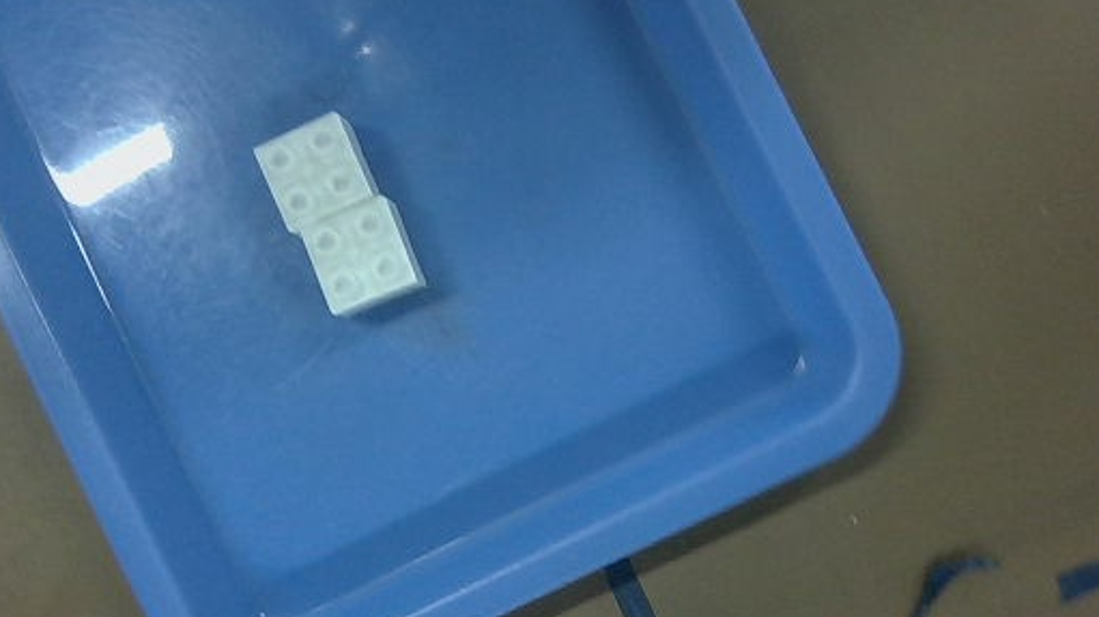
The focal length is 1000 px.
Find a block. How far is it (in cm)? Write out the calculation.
Pixel: (360, 246)
Edges: (344, 209), (379, 302)
Size in pixels = √((379 − 344)² + (302 − 209)²) = 99 px
True size ≈ 3.4 cm
Depth = focal length × true size ÷ size in pixels = 1000 × 3.4 ÷ 99 = 34.3 cm
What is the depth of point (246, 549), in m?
0.367
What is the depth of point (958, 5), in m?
0.345
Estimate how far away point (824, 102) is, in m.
0.349
